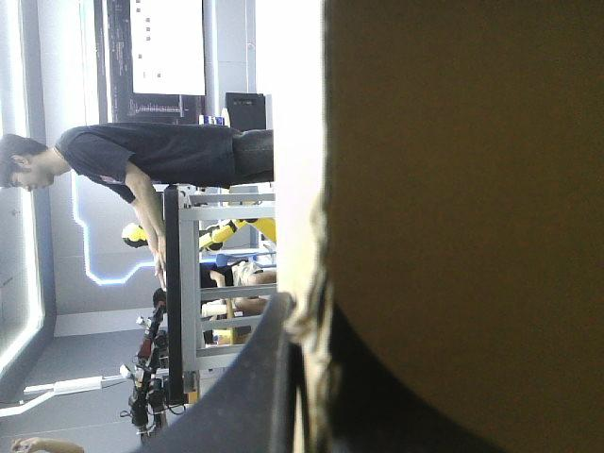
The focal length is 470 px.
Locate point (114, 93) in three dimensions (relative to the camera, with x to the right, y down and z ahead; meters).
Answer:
(-1.639, -0.980, 4.201)

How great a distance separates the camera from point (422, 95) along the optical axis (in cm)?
7.9

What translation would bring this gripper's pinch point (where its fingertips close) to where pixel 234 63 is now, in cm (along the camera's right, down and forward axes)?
(-60.7, -136.4, 433.6)

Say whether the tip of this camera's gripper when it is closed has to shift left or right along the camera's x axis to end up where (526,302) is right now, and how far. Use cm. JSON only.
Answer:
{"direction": "right", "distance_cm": 4.0}

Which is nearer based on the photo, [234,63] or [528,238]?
[528,238]

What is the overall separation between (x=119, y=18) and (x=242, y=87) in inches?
47.32

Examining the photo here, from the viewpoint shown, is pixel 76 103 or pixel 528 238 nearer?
pixel 528 238

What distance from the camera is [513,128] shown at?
8.0 cm

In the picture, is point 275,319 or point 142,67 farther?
point 142,67

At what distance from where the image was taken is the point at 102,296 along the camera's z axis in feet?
15.866

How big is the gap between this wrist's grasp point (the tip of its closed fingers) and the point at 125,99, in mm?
4501

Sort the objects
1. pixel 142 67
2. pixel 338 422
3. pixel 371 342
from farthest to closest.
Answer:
pixel 142 67 → pixel 371 342 → pixel 338 422

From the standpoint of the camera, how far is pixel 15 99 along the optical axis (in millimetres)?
4247

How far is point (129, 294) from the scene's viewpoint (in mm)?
4915

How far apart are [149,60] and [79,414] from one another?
2905mm

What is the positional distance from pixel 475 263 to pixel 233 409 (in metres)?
0.048

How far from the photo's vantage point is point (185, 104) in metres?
4.373

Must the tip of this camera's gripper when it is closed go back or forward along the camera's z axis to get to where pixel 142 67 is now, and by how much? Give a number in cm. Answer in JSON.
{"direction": "forward", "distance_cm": 396.5}

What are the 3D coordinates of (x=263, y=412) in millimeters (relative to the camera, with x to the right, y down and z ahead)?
(-5, 30, 68)

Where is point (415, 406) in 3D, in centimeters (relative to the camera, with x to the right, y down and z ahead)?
(1.7, 3.0, 6.9)

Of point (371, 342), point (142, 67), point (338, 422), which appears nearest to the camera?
point (338, 422)

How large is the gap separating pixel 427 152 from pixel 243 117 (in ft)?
12.172

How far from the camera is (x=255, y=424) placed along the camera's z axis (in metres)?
0.065

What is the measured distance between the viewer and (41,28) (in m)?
4.391

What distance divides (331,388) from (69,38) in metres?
5.149

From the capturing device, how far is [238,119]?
3.689 meters

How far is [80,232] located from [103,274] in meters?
0.482
